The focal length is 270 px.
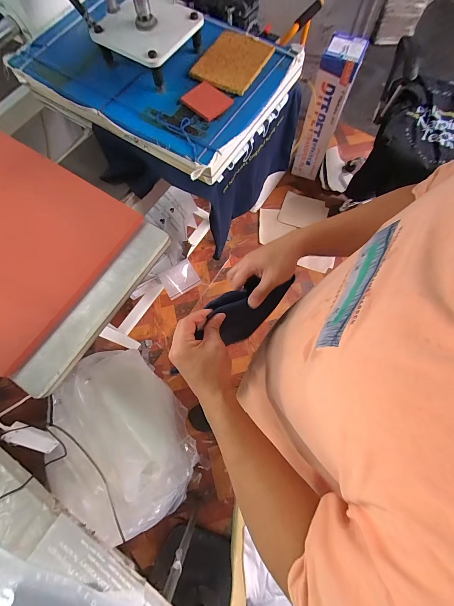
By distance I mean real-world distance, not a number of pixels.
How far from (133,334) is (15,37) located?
45.94 inches

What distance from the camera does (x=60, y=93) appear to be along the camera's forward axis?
2.151 ft

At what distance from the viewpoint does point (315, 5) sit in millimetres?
923

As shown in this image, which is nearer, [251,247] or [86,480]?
[86,480]

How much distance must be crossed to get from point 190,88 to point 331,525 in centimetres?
83.0

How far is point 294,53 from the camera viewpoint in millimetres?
683

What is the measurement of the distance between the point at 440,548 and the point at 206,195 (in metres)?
0.662

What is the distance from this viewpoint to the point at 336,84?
1230 mm

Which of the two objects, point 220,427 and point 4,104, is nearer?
point 220,427

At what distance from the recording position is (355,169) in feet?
5.863

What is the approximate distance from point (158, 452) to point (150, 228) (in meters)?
0.845

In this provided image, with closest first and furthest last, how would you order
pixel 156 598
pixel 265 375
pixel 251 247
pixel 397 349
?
pixel 397 349
pixel 265 375
pixel 156 598
pixel 251 247

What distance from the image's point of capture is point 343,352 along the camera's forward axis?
0.713ft

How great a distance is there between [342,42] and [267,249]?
1.351 m

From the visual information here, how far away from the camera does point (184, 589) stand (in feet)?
3.491

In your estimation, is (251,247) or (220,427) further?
(251,247)

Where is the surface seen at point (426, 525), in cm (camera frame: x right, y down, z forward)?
(10.0, 11.2, 13.6)

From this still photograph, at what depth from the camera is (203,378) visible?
13.82 inches

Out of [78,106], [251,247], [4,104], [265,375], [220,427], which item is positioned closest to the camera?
[220,427]

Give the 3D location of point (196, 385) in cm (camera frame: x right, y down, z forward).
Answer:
(-4.0, 10.7, 35.3)

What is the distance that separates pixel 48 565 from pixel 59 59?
111.6 centimetres

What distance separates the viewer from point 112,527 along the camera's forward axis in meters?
0.841

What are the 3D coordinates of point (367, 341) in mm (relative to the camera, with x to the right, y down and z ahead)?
(104, 29, 200)
